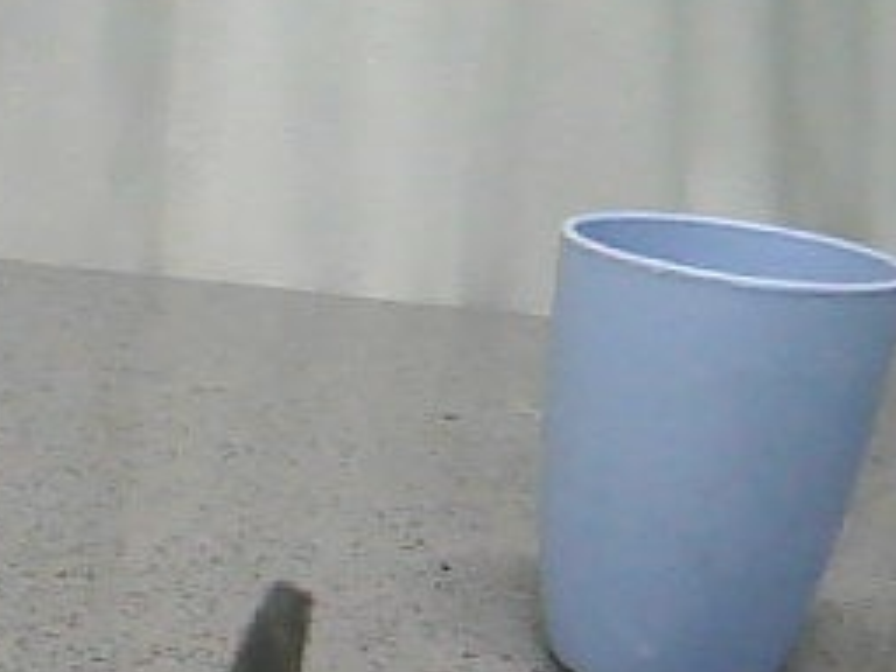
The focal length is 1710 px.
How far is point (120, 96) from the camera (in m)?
0.78
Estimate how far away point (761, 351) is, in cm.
36.2
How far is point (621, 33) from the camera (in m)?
0.77
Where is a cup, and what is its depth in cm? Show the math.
Pixel: (722, 351)
Opposite edges: (543, 445), (852, 483)
Apparent size = sqrt((852 - 543)^2 + (483 - 445)^2) = 311 px
Real size ≈ 6.8 cm
Distance from the camera = focal length * real size / apparent size = 1710 * 6.8 / 311 = 37.4 cm
